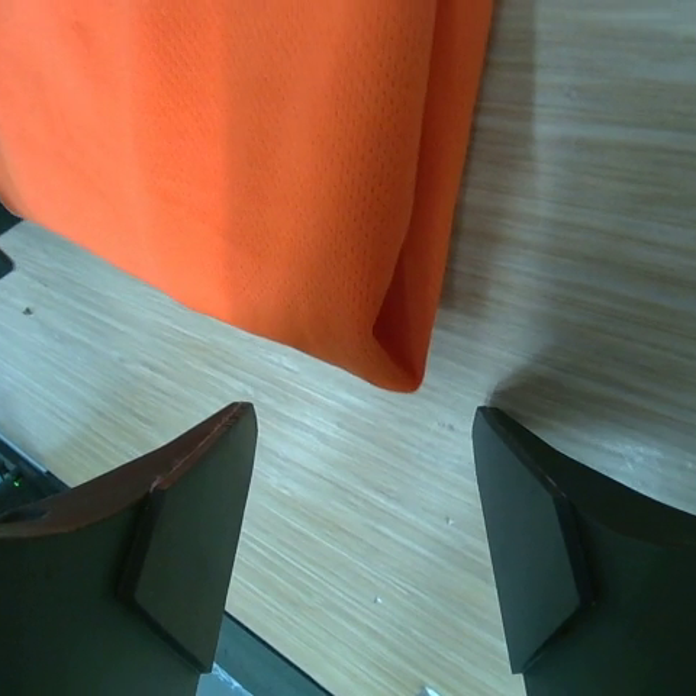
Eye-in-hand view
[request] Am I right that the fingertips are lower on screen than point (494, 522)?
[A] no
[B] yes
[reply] A
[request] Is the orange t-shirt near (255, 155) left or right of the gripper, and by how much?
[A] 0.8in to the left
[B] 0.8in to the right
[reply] A
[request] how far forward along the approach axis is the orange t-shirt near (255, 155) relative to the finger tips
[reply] 0.9in
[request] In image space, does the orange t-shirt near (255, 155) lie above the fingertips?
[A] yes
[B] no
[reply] A
